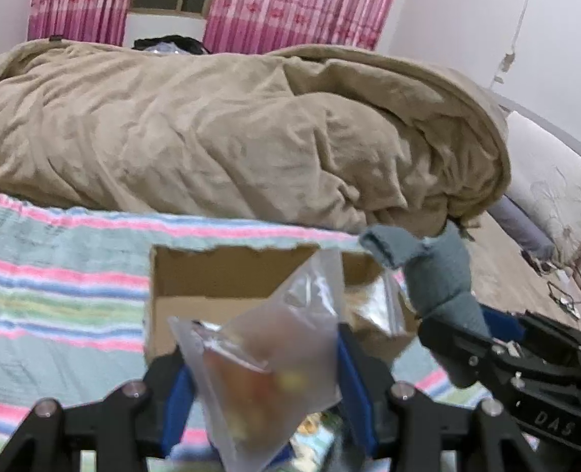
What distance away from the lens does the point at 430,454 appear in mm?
51

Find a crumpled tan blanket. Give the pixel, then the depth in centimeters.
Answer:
(218,139), 42.2 centimeters

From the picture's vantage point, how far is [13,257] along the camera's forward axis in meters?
0.254

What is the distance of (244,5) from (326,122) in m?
2.376

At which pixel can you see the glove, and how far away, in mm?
(441, 276), 158 mm

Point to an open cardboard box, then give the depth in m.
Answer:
[218,281], 0.318 m

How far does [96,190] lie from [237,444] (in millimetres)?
410

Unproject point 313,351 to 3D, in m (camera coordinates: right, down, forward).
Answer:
(0.008, 0.041, 0.105)

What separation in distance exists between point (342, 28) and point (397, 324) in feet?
9.449

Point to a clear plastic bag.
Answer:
(268, 362)

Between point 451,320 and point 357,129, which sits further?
point 357,129

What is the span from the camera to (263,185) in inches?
17.11

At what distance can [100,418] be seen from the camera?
5.6 centimetres

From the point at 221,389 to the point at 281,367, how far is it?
0.022 m

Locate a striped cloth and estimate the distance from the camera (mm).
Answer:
(30, 312), 237 mm

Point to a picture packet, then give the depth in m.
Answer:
(314, 438), 0.210 m

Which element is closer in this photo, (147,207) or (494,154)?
(147,207)

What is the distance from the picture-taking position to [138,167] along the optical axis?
395 mm

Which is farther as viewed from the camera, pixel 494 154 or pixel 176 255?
pixel 494 154

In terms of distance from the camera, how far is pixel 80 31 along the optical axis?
1681 mm

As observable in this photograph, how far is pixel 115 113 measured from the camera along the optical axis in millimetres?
419

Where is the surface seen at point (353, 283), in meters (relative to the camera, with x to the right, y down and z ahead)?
(0.080, 0.058, 0.382)

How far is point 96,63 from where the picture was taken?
19.48 inches
